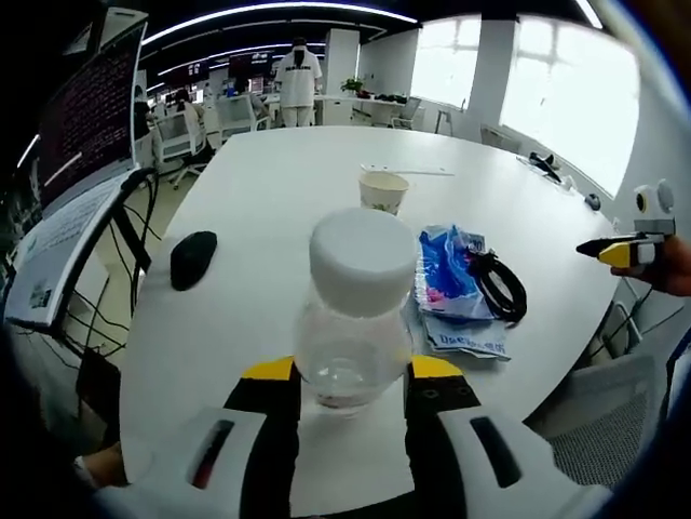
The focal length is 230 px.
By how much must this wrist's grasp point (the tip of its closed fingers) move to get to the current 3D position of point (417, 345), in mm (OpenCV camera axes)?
(70, 42, 96)

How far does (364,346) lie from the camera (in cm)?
7.6

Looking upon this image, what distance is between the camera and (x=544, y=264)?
1.122 ft

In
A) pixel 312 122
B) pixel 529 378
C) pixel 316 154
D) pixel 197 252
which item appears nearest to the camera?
pixel 529 378

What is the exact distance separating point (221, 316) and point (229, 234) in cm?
15.6

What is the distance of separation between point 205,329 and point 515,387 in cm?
35.7

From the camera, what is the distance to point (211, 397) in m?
0.16

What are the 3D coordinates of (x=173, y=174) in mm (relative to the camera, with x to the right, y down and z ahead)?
(-2351, -1084, 2144)

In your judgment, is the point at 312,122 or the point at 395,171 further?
the point at 312,122

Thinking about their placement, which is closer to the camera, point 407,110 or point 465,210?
point 465,210

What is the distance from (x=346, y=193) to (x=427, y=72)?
4.52 metres

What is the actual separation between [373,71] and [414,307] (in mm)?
6771

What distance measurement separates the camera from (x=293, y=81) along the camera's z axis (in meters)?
1.94

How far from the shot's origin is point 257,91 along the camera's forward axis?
230.9 cm

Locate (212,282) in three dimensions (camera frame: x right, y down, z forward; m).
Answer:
(-0.183, 0.033, 0.254)

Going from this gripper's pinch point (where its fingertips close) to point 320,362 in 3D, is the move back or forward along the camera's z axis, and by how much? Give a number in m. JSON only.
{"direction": "back", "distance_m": 0.044}

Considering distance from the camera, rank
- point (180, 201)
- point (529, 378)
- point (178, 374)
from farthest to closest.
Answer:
point (180, 201)
point (529, 378)
point (178, 374)

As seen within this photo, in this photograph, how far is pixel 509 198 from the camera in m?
0.55

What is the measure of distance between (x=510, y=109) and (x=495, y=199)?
2720mm

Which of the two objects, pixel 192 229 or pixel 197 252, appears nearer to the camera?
pixel 197 252

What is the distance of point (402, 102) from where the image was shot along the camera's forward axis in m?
2.93

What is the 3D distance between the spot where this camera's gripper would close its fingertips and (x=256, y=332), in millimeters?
138

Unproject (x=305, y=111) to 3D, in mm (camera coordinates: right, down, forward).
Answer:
(-577, -1754, 2304)

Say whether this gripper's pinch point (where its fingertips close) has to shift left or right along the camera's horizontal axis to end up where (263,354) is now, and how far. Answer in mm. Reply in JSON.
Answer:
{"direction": "left", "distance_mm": 86}

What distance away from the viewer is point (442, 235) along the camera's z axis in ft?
0.99

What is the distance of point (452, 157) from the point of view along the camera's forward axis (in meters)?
0.76

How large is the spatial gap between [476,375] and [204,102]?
153.18 inches
